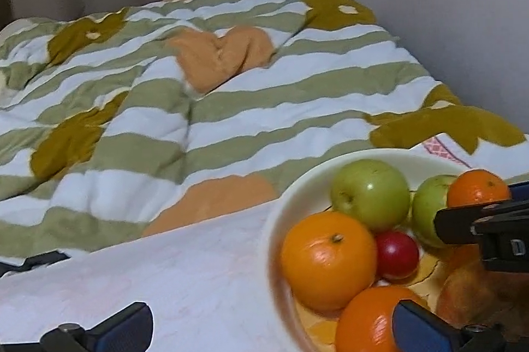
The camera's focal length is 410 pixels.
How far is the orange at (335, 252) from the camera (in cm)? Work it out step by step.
Real size ≈ 5.6 cm
Endpoints: (291, 288), (366, 227)
Apparent size = sqrt((366 - 291)^2 + (288 - 227)^2) = 97 px
Depth = focal length * real size / apparent size = 410 * 5.6 / 97 = 23.7 cm
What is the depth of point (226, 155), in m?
0.623
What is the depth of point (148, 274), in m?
0.278
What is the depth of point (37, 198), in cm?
57.9
